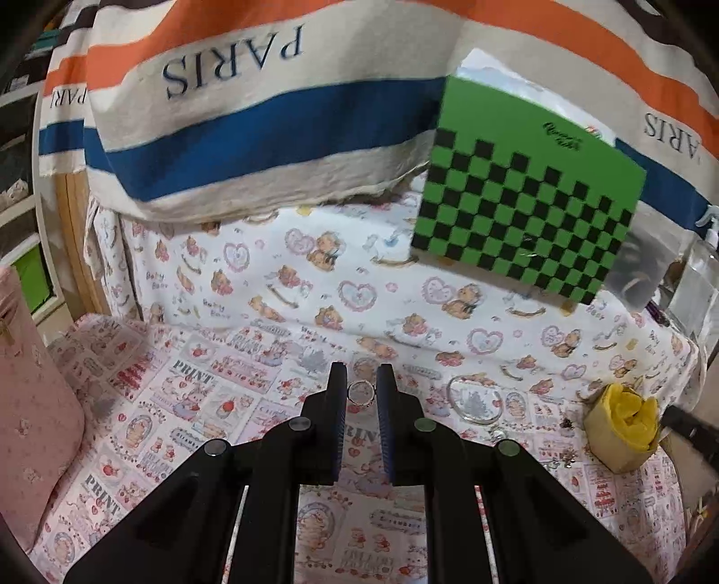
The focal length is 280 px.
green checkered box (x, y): [530, 197]
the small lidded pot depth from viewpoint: Not in frame
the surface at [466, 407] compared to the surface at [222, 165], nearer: The surface at [222, 165]
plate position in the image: Not in this picture
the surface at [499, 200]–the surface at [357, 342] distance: 20.4 cm
